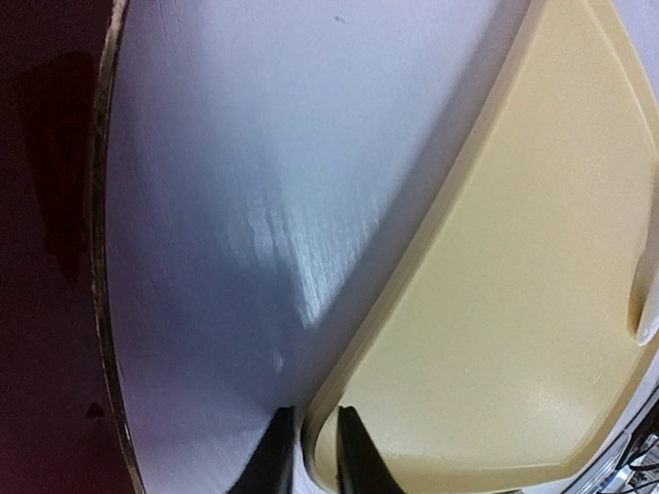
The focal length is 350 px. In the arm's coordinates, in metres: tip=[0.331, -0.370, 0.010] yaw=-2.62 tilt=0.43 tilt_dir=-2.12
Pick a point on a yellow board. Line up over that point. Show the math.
Yellow board: at (492, 365)
Spot straight below the gripper: (318, 411)
Error right in the picture ~ 0.063 m
Error up in the picture ~ 0.003 m
Picture right, in the arm's axes = (cos(yaw), sin(yaw)) = (cos(-2.62), sin(-2.62)) = (-0.867, -0.498)
Picture up, in the arm's axes = (-sin(yaw), cos(yaw)) = (0.498, -0.867)
Move = error right * picture right + error up * picture up = 0.063 * (-0.867, -0.498) + 0.003 * (0.498, -0.867) = (-0.053, -0.034) m
New position = tip + move = (0.331, -0.370) + (-0.053, -0.034) = (0.278, -0.404) m
Distance to move = sqrt((-0.053)**2 + (-0.034)**2) = 0.063 m
Lined up already (within 0.02 m)? 0.063 >= 0.02, so no
